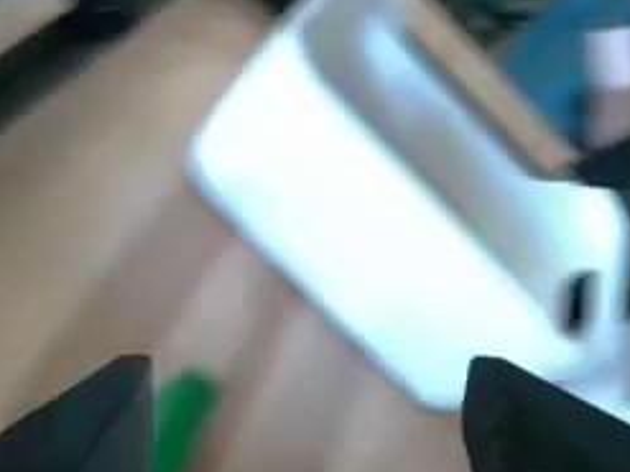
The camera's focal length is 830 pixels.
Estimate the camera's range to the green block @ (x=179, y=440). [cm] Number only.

26.4

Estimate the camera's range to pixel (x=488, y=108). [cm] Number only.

61.1

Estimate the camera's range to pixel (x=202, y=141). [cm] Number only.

35.0

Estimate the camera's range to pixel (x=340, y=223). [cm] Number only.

34.5

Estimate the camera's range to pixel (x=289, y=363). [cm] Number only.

34.6

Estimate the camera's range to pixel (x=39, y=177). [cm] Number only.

30.9

